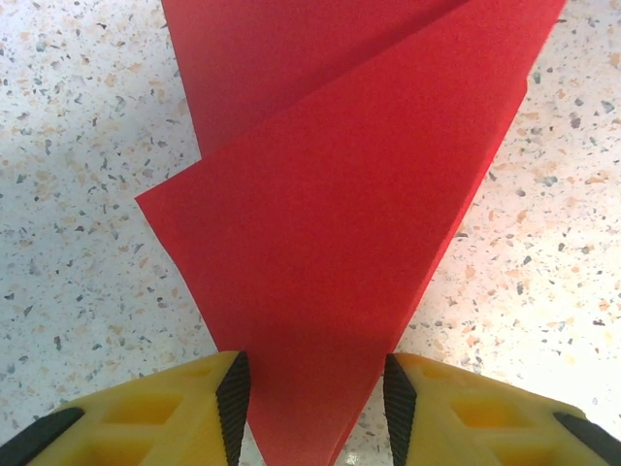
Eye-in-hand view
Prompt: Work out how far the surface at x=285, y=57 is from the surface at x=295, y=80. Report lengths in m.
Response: About 0.008 m

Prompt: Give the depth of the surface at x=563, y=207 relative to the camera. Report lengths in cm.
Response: About 10.6 cm

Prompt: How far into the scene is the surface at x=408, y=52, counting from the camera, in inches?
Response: About 4.3 in

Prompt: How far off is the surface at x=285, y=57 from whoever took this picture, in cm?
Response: About 11.4 cm

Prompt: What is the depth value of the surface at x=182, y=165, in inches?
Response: About 4.6 in

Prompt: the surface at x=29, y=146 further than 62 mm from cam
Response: Yes

